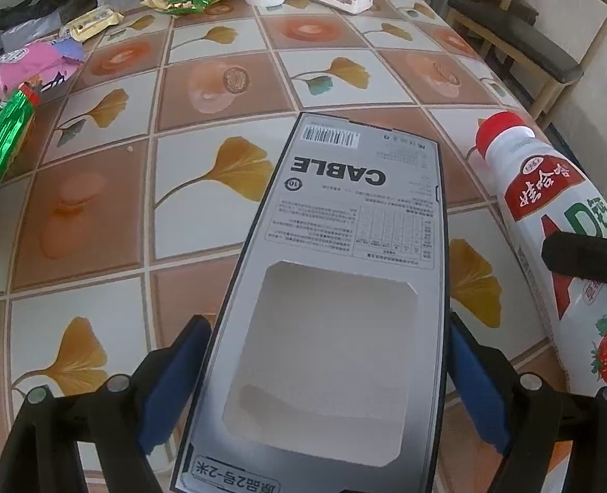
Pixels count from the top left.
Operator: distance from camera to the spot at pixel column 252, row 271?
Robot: 11.5 cm
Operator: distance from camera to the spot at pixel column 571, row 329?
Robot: 9.9 cm
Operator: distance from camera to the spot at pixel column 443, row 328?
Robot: 10.0 cm
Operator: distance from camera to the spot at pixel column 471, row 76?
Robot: 26.0 cm
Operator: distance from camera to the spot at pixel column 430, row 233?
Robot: 12.3 cm
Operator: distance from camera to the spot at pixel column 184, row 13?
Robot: 26.9 cm
